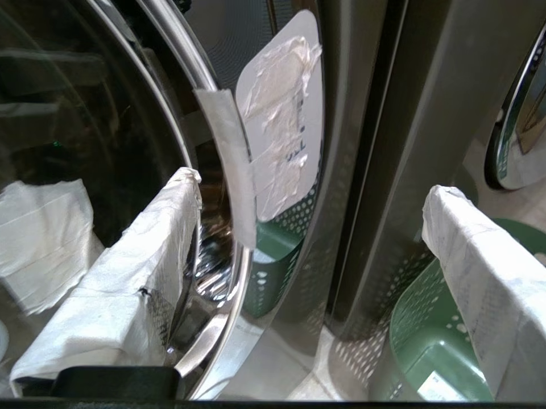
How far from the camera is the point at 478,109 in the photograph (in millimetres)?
326

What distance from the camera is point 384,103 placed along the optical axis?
0.273m

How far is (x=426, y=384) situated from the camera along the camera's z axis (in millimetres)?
617

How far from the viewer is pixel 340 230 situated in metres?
0.373

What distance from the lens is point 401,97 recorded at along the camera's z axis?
0.268m
